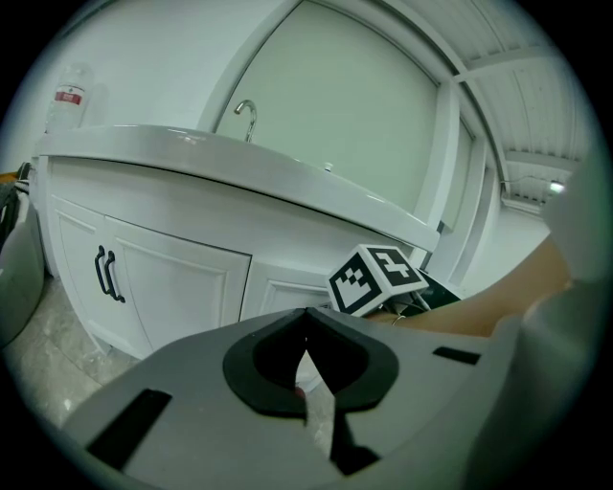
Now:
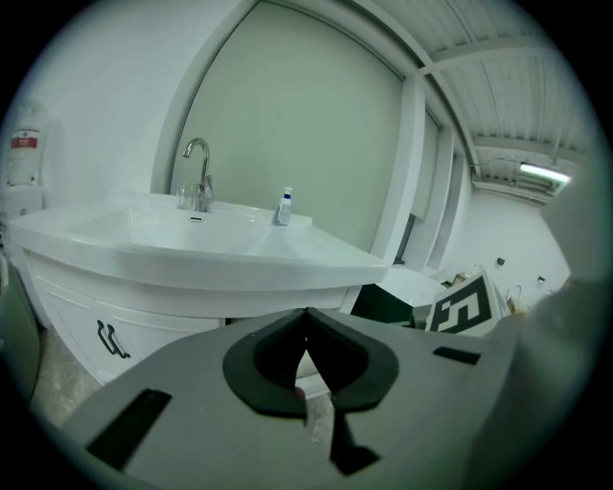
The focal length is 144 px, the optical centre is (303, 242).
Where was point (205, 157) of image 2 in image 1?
[252, 120]
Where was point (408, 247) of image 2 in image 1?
[433, 257]
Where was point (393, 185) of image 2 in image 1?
[425, 187]
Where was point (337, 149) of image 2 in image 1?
[374, 142]
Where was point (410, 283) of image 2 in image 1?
hidden
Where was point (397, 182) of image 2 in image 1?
[430, 184]
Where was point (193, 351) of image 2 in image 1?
on the gripper
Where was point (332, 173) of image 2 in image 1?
[368, 165]
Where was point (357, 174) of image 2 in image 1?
[392, 170]
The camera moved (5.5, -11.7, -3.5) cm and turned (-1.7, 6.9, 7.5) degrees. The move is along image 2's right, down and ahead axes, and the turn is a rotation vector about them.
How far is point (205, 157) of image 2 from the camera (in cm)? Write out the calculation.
Same point in image 1: (252, 120)
Lens distortion: too large to triangulate
Depth ≈ 41.0 cm
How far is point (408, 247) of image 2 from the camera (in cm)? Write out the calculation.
Same point in image 1: (433, 257)
Lens distortion: too large to triangulate
Depth ≈ 178.0 cm
